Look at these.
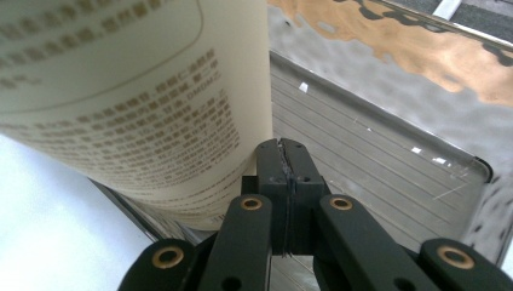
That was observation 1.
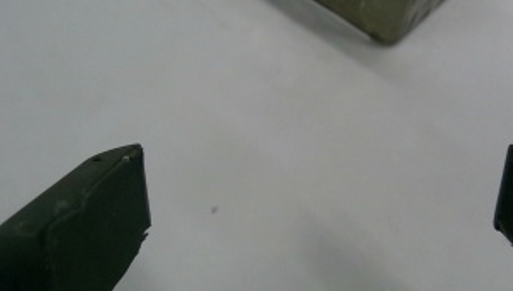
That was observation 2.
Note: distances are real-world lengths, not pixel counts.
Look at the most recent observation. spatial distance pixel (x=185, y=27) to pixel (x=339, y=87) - 0.098 metres.
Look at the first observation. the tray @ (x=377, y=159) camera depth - 0.174 metres.
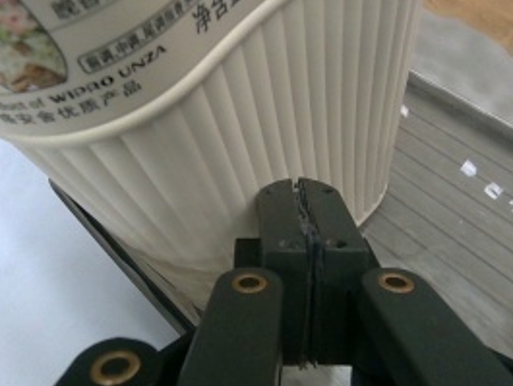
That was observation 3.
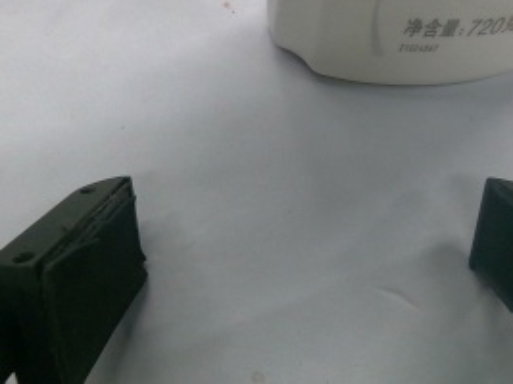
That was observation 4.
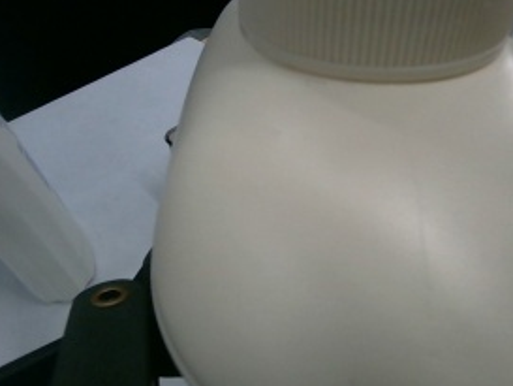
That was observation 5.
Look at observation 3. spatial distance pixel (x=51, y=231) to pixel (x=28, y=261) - 0.016 metres.
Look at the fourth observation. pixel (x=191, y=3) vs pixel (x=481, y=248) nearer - Pixel (x=481, y=248).
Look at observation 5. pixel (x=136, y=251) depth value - 0.365 metres.
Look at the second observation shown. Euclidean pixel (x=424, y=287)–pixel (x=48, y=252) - 0.138 metres.
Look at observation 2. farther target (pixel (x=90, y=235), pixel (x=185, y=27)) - Pixel (x=185, y=27).
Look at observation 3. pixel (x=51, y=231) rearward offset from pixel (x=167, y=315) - 0.025 metres.
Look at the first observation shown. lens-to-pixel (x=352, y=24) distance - 0.152 metres.
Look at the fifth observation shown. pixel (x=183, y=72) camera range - 0.545 metres.
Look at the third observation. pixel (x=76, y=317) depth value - 0.170 metres.
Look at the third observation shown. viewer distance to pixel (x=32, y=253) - 0.186 metres.
